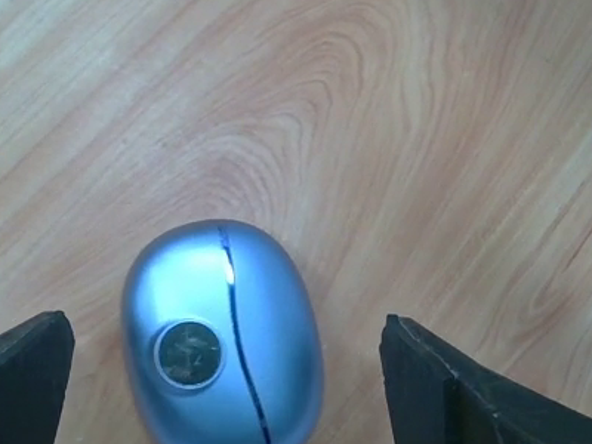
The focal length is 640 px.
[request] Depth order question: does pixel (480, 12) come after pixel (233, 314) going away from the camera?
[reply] yes
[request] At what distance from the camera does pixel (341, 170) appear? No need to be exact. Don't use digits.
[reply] one hundred eighty-six millimetres
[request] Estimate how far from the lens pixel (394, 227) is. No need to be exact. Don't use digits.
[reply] one hundred eighty-six millimetres
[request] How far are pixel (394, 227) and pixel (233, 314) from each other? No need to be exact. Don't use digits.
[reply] sixty-one millimetres
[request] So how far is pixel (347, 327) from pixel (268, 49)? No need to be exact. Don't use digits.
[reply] eighty-four millimetres
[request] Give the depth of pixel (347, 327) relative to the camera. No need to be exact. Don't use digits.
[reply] one hundred seventy-eight millimetres
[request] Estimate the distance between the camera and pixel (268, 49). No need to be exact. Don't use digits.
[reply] one hundred ninety millimetres
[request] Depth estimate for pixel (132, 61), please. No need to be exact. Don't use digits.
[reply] one hundred eighty-three millimetres
